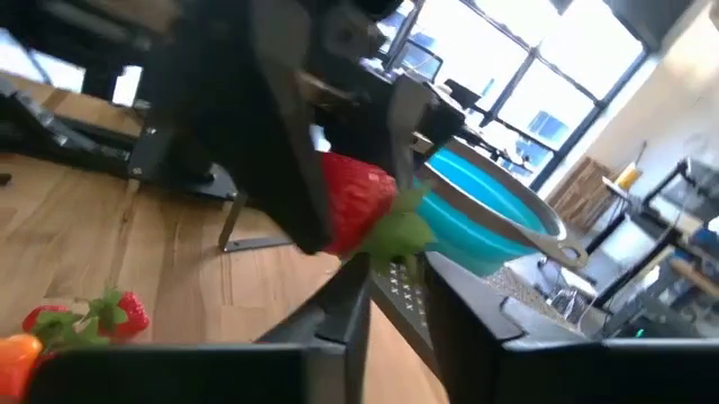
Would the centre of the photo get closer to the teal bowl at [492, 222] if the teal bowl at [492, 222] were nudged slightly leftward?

yes

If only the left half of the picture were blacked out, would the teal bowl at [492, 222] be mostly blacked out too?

no

